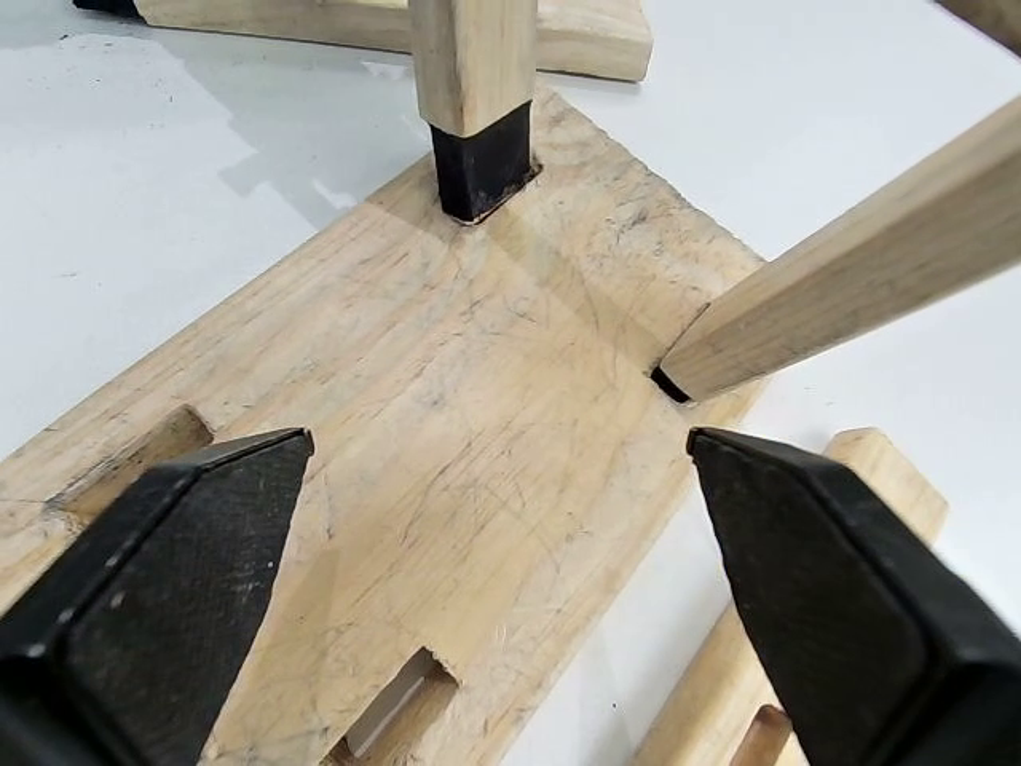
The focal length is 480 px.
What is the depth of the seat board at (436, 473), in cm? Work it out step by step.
Actual size ≈ 13.4 cm
Opposite edges: (218, 305), (608, 606)
Apparent size = √((608 − 218)² + (606 − 305)²) = 493 px
Depth = focal length × actual size ÷ apparent size = 480 × 13.4 ÷ 493 = 13.0 cm
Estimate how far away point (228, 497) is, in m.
0.074
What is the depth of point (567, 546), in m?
0.127
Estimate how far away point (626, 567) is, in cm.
12.8
